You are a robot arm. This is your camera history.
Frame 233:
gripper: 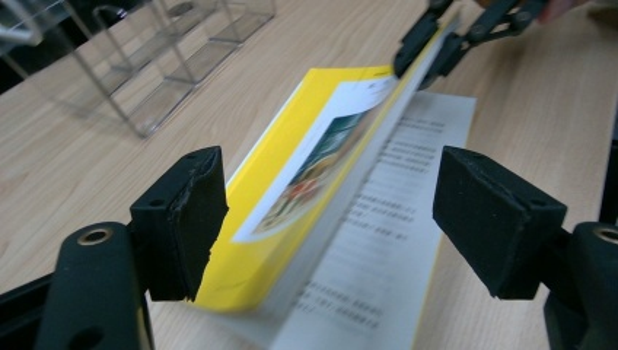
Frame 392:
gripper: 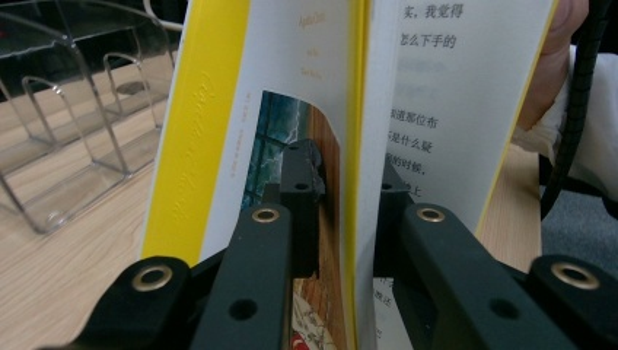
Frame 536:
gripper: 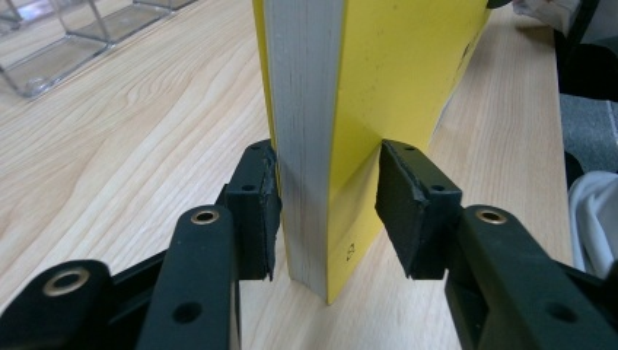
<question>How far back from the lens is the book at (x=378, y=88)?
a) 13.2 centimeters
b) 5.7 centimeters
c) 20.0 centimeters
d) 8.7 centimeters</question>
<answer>d</answer>
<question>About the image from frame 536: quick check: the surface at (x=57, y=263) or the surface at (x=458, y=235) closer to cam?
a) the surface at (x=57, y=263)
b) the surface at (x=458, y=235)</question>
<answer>b</answer>
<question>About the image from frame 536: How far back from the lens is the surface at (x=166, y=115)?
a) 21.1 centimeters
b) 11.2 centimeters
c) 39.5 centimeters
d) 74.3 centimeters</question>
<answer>a</answer>
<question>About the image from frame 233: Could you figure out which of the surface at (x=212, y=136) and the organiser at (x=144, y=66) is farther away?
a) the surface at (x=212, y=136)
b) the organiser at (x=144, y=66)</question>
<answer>b</answer>
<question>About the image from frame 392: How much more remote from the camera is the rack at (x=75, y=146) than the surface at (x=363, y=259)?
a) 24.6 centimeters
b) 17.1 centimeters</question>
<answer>a</answer>
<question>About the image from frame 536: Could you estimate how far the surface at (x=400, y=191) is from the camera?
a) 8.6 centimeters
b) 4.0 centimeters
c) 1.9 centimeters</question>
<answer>a</answer>
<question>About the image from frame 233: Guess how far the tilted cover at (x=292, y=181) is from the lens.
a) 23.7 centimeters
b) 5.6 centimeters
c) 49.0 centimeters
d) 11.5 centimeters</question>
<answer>a</answer>
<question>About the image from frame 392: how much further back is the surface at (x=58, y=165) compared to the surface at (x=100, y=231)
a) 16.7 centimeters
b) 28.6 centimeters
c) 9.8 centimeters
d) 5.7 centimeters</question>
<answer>d</answer>
